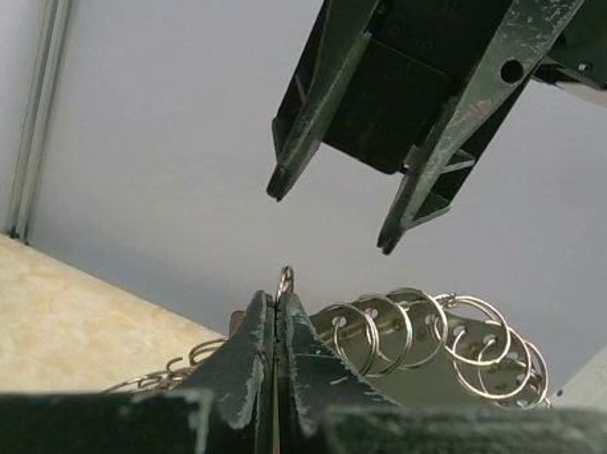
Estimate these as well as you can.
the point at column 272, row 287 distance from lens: 79cm
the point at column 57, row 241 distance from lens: 86cm
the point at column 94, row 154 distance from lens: 81cm
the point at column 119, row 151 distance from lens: 80cm
